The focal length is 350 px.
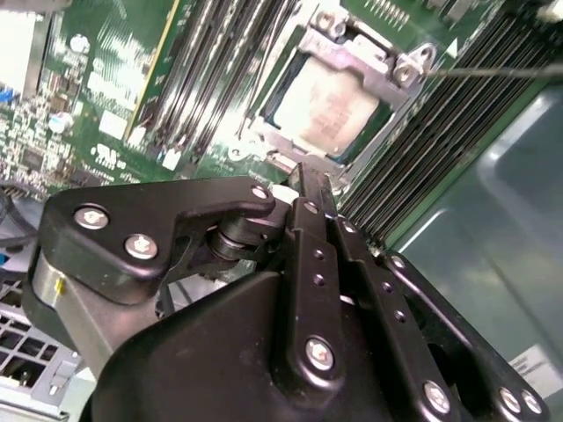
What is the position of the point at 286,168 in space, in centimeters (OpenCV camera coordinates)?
(0.3, -2.3, 20.1)

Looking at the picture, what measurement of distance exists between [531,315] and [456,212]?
0.244 feet

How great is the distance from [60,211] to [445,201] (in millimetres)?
200

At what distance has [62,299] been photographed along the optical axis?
74mm

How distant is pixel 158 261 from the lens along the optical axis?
0.241 feet

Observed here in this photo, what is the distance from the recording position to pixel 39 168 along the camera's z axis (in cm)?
20.9

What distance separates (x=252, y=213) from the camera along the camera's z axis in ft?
0.37

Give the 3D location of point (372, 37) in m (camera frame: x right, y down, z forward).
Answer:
(0.044, -0.081, 0.165)

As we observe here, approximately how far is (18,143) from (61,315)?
0.573 ft

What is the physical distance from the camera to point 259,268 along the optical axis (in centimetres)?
11.9

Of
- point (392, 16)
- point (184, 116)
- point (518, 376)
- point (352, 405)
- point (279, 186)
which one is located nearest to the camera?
point (352, 405)

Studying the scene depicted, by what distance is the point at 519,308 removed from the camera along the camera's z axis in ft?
0.46

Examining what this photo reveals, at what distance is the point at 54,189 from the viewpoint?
21.7cm

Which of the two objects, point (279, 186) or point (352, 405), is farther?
point (279, 186)

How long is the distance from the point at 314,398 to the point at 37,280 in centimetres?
6.5

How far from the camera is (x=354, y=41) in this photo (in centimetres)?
15.9

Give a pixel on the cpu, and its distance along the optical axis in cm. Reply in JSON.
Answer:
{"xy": [330, 110], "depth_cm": 17.9}

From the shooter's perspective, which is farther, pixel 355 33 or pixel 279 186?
pixel 355 33
